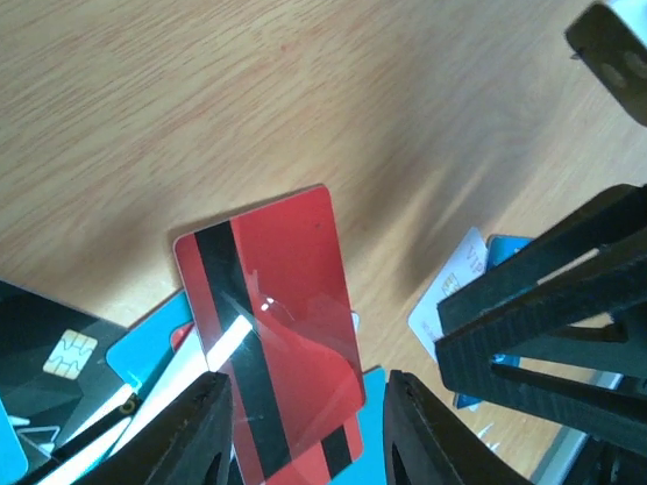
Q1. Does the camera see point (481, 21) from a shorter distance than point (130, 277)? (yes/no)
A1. no

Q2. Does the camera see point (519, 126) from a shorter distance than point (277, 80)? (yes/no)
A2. no

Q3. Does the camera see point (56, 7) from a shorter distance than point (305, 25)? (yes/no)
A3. yes

